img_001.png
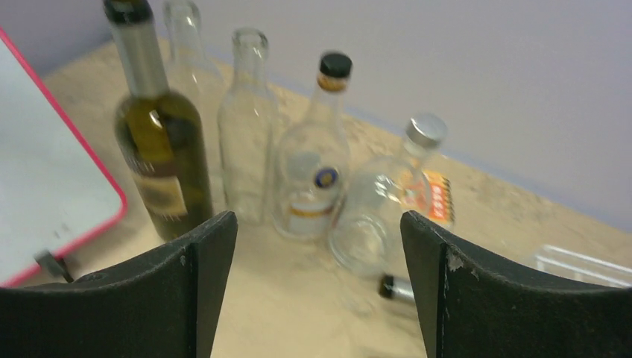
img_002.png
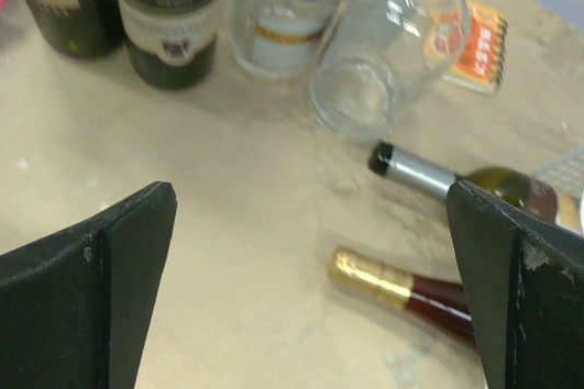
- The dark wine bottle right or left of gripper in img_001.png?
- Left
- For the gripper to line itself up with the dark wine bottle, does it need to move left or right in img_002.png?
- Right
